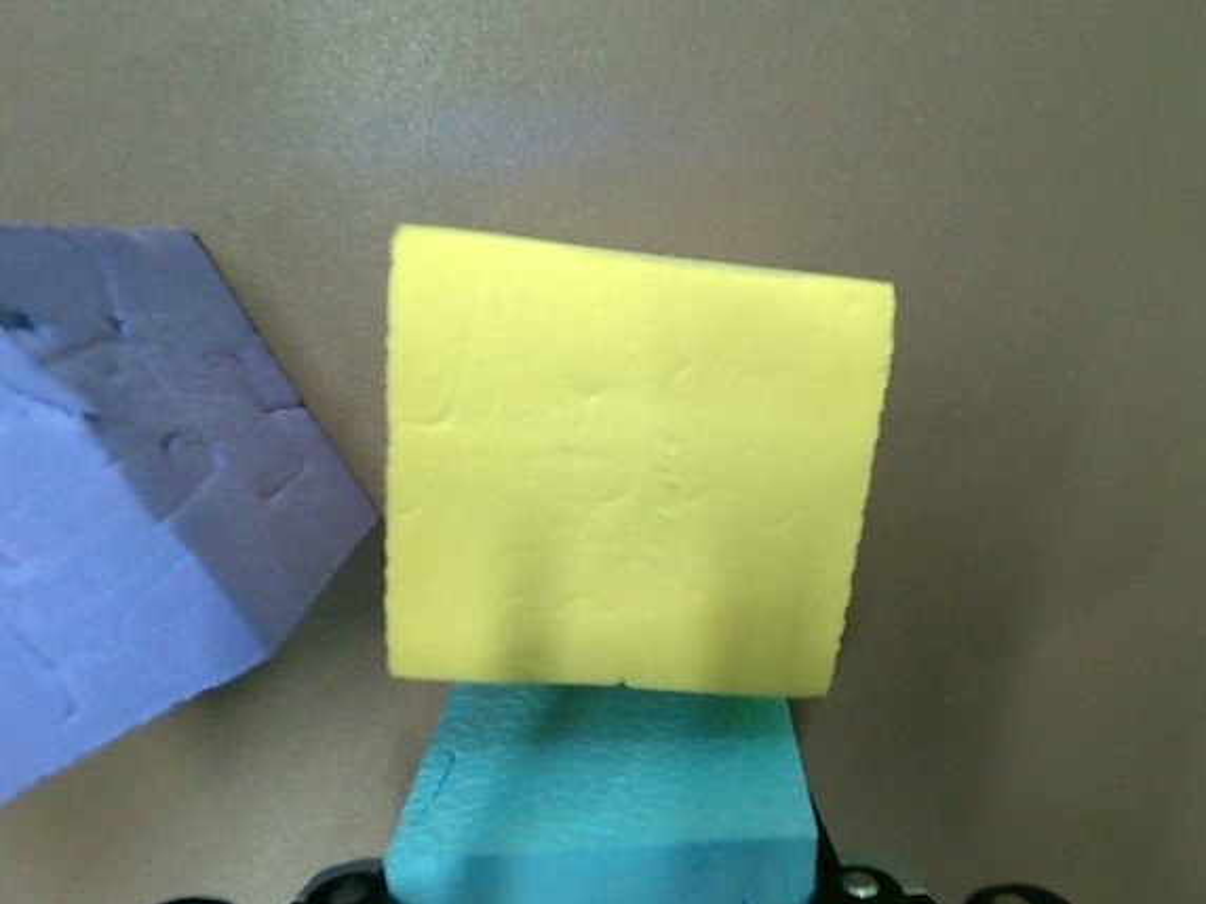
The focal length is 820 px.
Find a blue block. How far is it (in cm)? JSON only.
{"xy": [612, 841], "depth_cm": 10.9}
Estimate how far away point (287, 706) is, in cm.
17.2
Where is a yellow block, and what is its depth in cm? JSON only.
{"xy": [633, 483], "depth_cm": 10.5}
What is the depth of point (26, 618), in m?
0.102
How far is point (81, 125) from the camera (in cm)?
13.8
